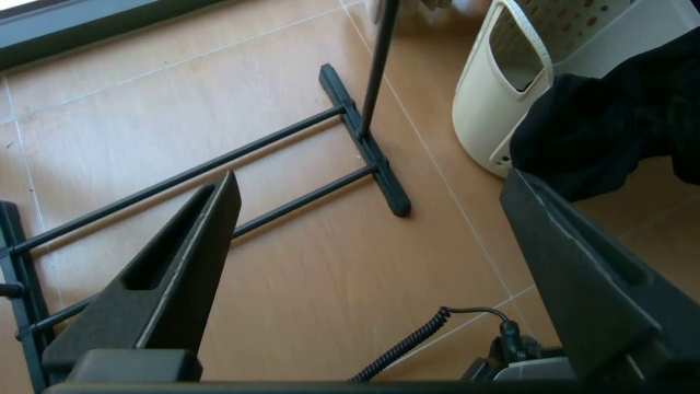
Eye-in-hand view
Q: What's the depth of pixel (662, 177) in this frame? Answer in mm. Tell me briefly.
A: From the lens, pixel (662, 177) is about 845 millimeters away.
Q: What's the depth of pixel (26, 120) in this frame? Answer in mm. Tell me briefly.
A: From the lens, pixel (26, 120) is about 757 millimeters away.
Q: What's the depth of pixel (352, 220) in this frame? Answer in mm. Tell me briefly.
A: From the lens, pixel (352, 220) is about 761 millimeters away.
